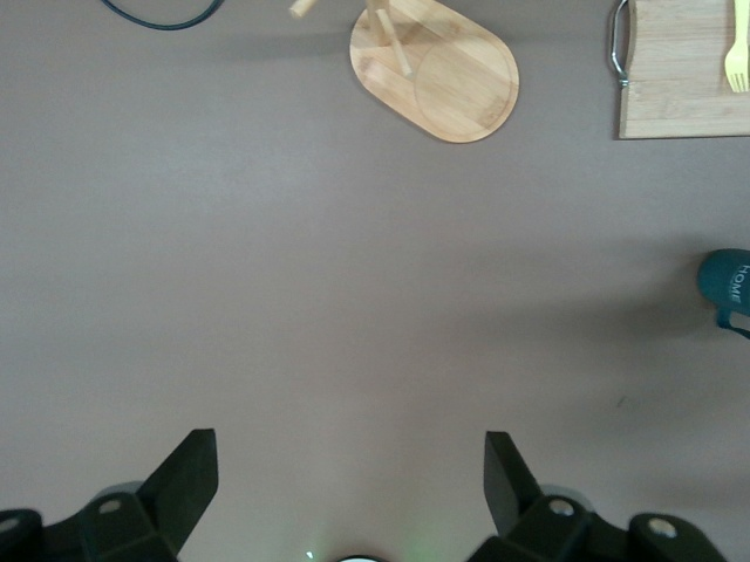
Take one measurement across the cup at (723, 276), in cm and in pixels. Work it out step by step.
True size ≈ 10.6 cm
Edges: (723, 249), (723, 327)
Size in the image = 327 - 249 = 78 px
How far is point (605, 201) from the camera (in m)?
0.59
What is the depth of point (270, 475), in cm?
67.3
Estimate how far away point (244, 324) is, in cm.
63.2
